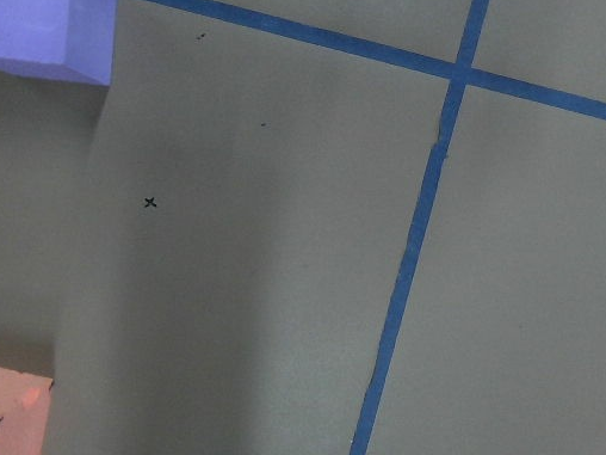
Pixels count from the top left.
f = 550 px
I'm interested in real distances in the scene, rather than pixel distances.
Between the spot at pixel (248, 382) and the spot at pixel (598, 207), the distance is 25 cm.
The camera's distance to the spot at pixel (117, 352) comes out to 36 cm.
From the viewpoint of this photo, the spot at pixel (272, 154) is 34 cm away.
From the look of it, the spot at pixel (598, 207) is 34 cm from the camera.
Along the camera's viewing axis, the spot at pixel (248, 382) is 36 cm out.
